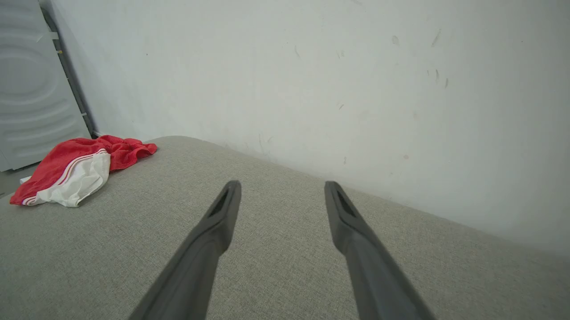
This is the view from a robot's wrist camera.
What distance is pixel 307,295 from the camera at?
Around 22.4 centimetres.
Is pixel 46,262 farther from the camera than the garment seen at 66,165? Write 1 for yes and 0 for no.
0
From the camera, how far is pixel 294,171?
Around 48.0 centimetres.
Assess if pixel 52,139 is at a larger distance from the camera than pixel 258,172. Write 1 for yes and 0 for no.
1
Pixel 362,132 or pixel 444,56, farther from camera?
Pixel 362,132.
How far is pixel 444,56 from the garment seen at 66,165?
Around 71.3 centimetres.
In three-dimensional space, how far apart are pixel 258,172 and pixel 46,262?
Around 33.0 centimetres.
